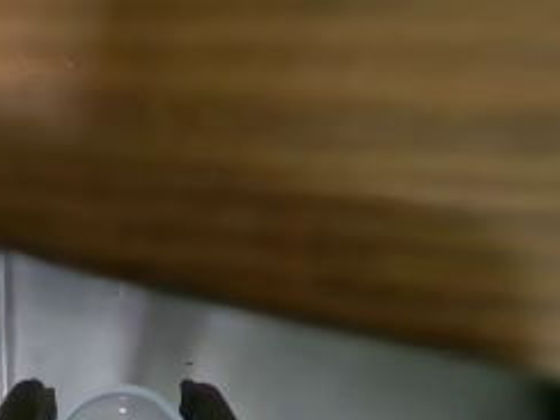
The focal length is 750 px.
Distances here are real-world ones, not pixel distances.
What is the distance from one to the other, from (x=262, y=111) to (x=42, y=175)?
0.056 metres

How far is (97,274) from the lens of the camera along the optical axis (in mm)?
181

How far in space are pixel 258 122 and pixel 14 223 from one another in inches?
2.54

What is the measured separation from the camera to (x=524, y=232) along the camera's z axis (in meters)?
0.189

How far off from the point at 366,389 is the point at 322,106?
0.068 m

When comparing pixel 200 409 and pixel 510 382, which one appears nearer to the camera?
pixel 200 409

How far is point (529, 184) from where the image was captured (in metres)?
0.188

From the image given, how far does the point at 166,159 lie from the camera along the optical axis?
0.180 meters

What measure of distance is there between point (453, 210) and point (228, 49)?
6.4 cm

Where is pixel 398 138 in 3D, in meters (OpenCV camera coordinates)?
(0.026, -0.017, 0.184)

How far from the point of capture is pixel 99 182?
0.587 feet

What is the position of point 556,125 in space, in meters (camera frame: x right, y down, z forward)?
(0.061, -0.020, 0.187)

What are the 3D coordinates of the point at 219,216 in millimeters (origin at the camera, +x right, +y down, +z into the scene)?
(-15, 2, 182)

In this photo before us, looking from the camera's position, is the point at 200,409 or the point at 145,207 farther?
the point at 145,207

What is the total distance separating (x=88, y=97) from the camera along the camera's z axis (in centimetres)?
17.7

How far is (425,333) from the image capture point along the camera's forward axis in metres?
0.188

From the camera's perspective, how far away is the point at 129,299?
0.181 meters

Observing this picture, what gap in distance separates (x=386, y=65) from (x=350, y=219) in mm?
37

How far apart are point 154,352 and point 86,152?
0.052 m

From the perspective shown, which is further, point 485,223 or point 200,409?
point 485,223

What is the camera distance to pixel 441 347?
18.9 centimetres
